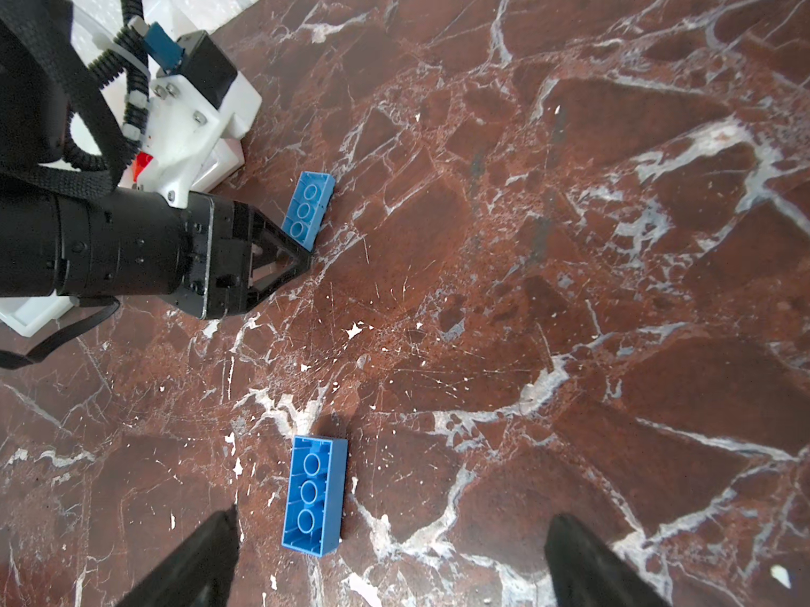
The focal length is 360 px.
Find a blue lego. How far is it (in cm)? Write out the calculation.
Position in the image: (320, 455)
Opposite edges: (288, 492), (342, 499)
Size in the image = sqrt((342 - 288)^2 + (499 - 492)^2) = 54 px
Actual size: about 3.7 cm
Depth = focal length * actual size / size in the image = 360 * 3.7 / 54 = 24.7 cm
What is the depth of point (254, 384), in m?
0.30
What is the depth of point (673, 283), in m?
0.19
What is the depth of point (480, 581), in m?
0.20
